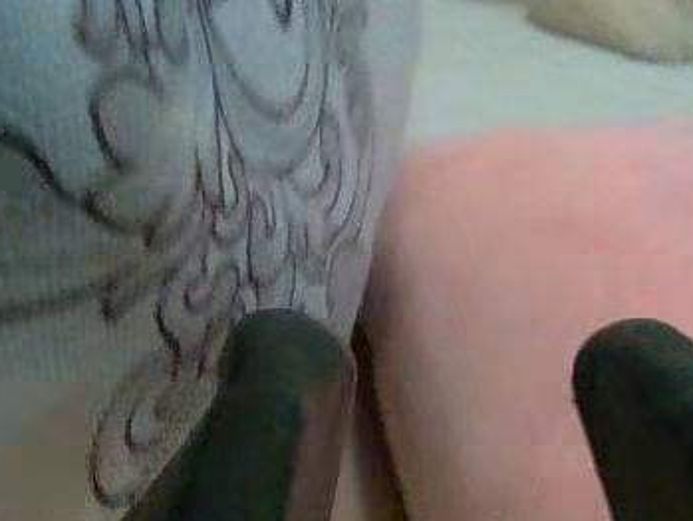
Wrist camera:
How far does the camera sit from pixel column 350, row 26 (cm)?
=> ~19.4 centimeters.
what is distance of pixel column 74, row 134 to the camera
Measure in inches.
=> ~3.3 inches.
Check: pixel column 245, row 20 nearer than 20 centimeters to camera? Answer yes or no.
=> Yes.
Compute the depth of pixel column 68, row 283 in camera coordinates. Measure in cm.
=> ~9.2 centimeters.
